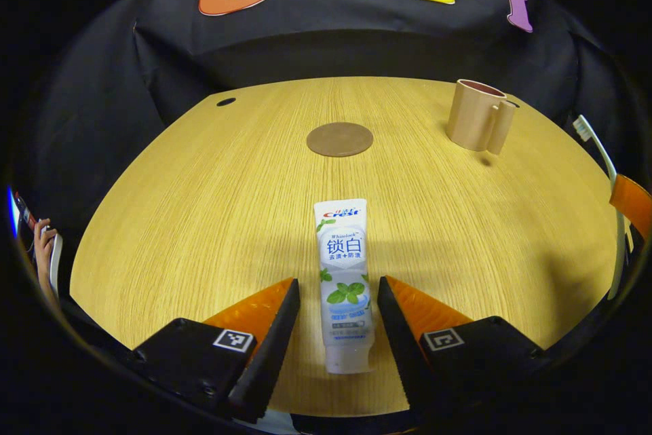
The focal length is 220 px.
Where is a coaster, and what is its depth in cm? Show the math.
Pixel: (340, 139)
Endpoints: (307, 139), (373, 139)
Apparent span = 373 − 307 = 66 px
True span ≈ 9.3 cm
Distance from the camera = focal length × true span ÷ apparent span = 220 × 9.3 ÷ 66 = 31.0 cm
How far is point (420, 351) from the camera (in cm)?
6.3
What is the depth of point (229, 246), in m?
0.176
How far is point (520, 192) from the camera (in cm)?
20.3
